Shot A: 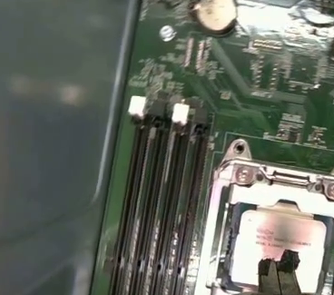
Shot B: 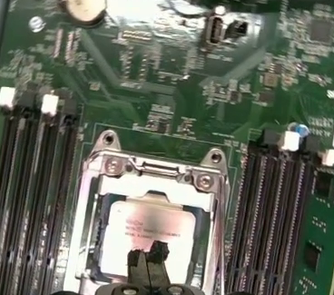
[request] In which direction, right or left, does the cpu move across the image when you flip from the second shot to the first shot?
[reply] right
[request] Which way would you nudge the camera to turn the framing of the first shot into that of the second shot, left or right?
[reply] right
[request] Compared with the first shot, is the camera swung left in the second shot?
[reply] no
